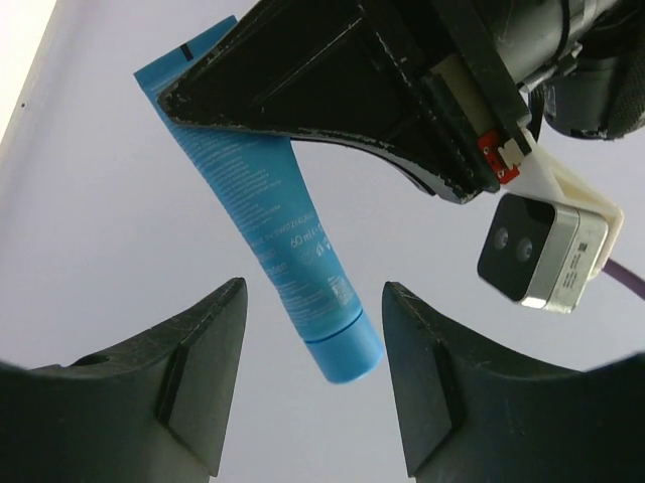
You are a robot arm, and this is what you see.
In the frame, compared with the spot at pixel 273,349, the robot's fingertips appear higher.
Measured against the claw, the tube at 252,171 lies left.
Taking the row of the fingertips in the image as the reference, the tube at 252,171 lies above it.
